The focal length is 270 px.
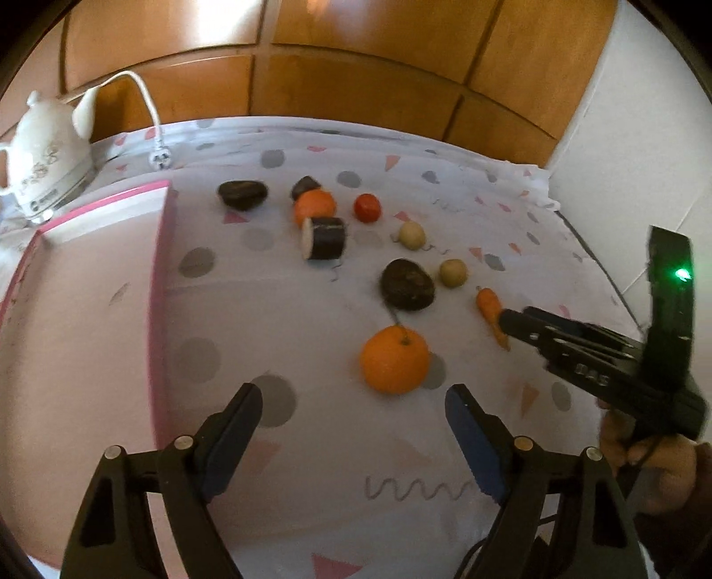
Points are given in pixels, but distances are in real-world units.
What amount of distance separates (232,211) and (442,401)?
24.1 cm

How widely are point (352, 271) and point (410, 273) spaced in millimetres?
48

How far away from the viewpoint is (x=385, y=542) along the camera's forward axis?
4.17 inches

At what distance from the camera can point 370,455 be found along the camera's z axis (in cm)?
13.6

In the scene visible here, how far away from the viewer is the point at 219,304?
0.170 m

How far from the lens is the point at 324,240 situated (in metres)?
0.198

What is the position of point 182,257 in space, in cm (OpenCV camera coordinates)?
(-13.6, -4.2, 18.4)

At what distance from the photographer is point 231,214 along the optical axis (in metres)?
0.227

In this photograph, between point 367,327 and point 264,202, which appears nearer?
point 367,327

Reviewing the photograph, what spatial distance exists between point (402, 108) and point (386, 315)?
1.439 feet

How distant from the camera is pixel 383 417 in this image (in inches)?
5.97

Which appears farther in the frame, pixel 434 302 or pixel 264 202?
pixel 264 202

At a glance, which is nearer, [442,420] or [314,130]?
[442,420]

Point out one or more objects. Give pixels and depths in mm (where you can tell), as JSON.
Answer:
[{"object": "pink-rimmed tray", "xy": [158, 285], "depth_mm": 146}, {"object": "stemmed orange", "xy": [395, 365], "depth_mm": 145}, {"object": "white kettle", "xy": [47, 147]}]

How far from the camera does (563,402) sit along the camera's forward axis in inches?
7.29

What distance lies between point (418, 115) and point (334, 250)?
422 millimetres

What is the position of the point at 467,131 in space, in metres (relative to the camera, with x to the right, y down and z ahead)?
(0.248, -0.387, 0.464)

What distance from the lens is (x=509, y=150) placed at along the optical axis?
1.687ft
